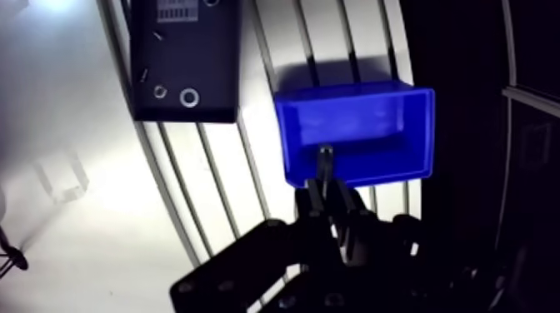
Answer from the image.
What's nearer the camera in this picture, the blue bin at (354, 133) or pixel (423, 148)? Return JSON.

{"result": "pixel (423, 148)"}

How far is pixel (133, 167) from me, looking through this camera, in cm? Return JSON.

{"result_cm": 40.3}

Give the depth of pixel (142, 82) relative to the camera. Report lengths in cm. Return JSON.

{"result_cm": 36.1}

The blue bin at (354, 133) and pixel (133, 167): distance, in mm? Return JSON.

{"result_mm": 292}

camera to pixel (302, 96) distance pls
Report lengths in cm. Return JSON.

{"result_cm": 32.9}

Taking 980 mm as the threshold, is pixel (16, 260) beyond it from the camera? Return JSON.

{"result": false}

